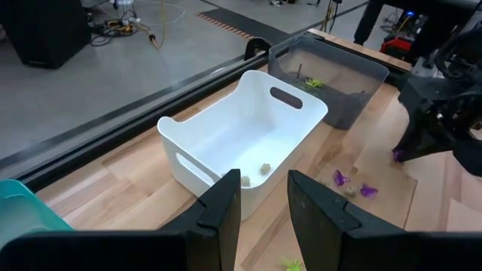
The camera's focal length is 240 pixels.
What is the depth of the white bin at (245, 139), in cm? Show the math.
Real size ≈ 20.5 cm
Opposite edges: (186, 188), (282, 80)
Apparent size = sqrt((282 - 186)^2 + (188 - 80)^2) = 144 px
Distance = focal length * real size / apparent size = 240 * 20.5 / 144 = 34.2 cm
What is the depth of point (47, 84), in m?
1.763
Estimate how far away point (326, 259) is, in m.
0.069
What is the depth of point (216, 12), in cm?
326.7
